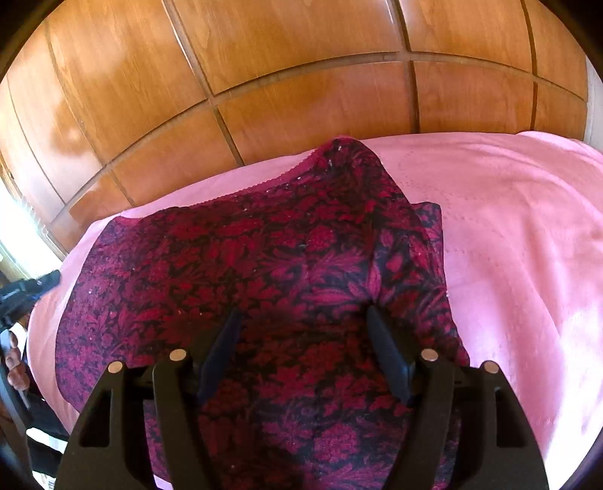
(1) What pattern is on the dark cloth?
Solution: red flowers and leaves
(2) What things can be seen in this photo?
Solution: patterned cloth, pink sheet, wooden panels, black grippers, part of a hand
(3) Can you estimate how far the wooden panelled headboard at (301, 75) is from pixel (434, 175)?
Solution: 28.3 cm
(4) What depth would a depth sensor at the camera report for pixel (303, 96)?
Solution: 35.4 cm
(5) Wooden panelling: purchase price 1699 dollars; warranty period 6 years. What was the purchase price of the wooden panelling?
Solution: 1699 dollars
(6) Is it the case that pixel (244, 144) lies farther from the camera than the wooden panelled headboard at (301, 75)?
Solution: yes
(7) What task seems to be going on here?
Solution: Two grippers seem to be handling or spreading out a piece of cloth on a bed.
